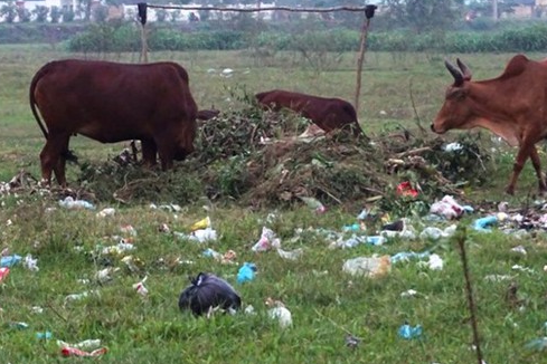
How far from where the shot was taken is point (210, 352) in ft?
24.7

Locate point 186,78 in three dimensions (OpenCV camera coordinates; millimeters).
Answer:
(-810, -961, 16585)

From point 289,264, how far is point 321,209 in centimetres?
342

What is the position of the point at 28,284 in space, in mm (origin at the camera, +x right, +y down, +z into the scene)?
(-1298, 542, 9464)

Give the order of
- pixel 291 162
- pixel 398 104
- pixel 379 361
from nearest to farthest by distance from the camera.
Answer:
pixel 379 361 < pixel 291 162 < pixel 398 104

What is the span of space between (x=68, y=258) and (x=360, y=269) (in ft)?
5.81

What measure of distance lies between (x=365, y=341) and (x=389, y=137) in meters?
9.31

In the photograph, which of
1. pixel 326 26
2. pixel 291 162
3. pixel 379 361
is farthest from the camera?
pixel 326 26

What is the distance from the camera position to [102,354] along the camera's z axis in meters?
7.45

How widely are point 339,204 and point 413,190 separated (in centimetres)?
83

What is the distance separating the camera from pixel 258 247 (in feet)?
36.4

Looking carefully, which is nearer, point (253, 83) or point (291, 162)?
point (291, 162)

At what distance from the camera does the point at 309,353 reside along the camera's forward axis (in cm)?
747

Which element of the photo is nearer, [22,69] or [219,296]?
[219,296]

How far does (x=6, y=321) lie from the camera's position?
8.37 metres

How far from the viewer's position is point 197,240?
1126 centimetres

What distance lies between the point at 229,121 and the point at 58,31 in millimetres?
63253

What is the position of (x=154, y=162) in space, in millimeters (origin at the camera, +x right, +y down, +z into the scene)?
(-1105, -182, 16643)

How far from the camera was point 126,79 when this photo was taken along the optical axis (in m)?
16.1

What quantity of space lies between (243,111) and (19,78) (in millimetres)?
23859

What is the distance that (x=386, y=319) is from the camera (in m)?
8.26

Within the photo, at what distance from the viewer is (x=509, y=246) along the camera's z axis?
36.0 ft

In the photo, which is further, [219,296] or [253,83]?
[253,83]
